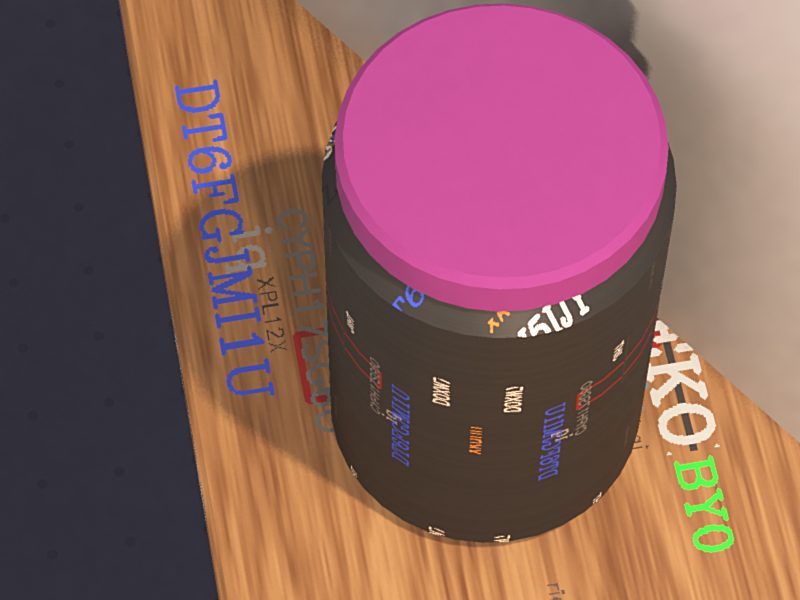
Q: how far between the spot at [674, 246] and the jar near [494, 268]
A: 13.2 centimeters.
Q: Seen from the camera, which is farther off, the spot at [85, 334] or the jar near [494, 268]?
A: The spot at [85, 334].
Q: Give me the depth of the spot at [515, 368].
A: 73.5 centimeters.
Q: Work out how far the spot at [466, 132] is from the camera's viewpoint.
A: 72.5 centimeters.
Q: camera to the spot at [71, 187] distance pls
A: 172.3 centimeters.
